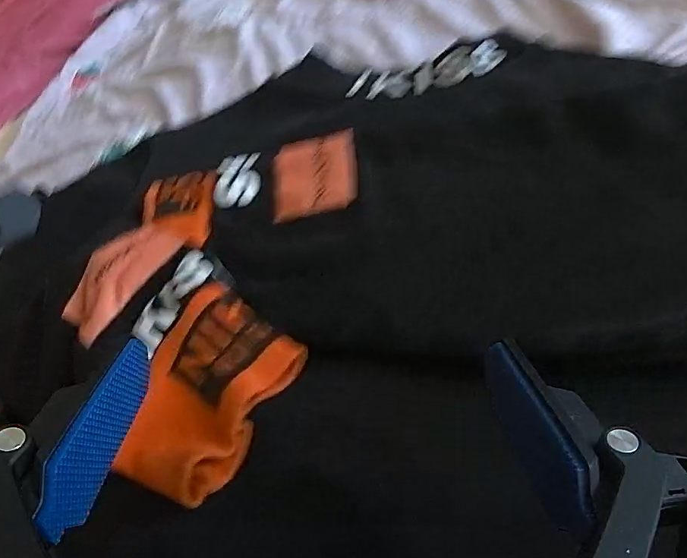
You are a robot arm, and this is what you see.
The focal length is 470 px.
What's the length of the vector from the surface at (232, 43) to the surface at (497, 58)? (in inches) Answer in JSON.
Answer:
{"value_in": 9.5}
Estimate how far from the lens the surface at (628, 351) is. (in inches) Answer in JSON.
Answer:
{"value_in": 5.6}
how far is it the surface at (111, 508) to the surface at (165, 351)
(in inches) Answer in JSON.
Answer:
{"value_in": 3.0}
